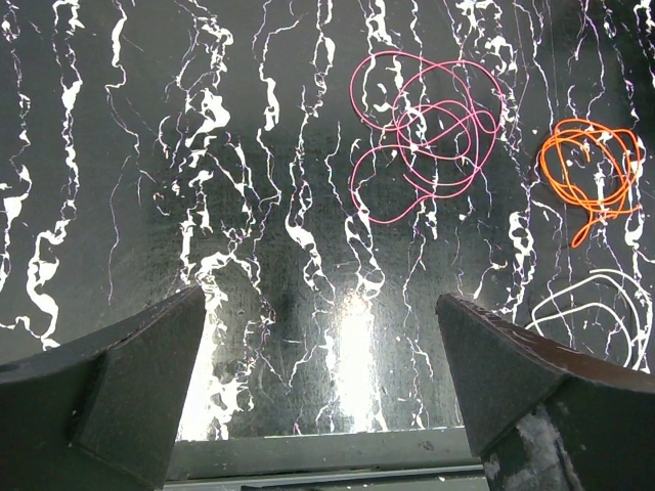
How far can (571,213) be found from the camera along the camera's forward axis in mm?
405

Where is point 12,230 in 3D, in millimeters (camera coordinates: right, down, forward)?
(-266, -16, 332)

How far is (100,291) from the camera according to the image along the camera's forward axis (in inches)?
13.21

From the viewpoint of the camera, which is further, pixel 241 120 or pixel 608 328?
pixel 608 328

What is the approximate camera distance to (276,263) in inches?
14.12

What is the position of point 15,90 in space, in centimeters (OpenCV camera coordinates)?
(-27.4, -13.9, 34.6)

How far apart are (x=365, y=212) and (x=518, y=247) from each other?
0.16 metres

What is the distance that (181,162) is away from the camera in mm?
358

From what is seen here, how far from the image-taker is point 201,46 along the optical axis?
0.37 metres

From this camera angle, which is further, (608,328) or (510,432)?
(608,328)

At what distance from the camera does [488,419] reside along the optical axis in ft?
0.35

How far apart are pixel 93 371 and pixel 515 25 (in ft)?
1.65

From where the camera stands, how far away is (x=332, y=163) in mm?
377

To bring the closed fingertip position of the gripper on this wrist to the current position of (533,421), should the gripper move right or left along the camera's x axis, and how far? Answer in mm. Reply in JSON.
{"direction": "right", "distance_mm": 46}

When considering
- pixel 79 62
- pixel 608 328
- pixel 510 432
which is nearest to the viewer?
pixel 510 432

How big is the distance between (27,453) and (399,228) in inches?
13.42

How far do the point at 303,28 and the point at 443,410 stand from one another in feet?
1.28

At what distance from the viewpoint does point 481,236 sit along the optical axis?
38.8 cm

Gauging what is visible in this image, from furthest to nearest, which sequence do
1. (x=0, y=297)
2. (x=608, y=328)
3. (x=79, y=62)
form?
(x=608, y=328), (x=79, y=62), (x=0, y=297)

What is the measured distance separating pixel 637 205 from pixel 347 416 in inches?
14.61

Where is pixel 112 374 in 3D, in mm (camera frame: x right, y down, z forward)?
(-45, 26, 82)

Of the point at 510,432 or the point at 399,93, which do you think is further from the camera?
the point at 399,93

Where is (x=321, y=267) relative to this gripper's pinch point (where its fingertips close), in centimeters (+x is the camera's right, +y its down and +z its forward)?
(-0.5, -0.3, 21.4)

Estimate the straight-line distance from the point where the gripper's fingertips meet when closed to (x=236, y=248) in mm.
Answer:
222

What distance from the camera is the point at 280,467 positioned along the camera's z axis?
351 millimetres

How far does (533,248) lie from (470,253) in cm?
6.8

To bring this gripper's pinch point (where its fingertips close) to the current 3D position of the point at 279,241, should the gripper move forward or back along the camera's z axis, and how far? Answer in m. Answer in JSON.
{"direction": "forward", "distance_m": 0.212}
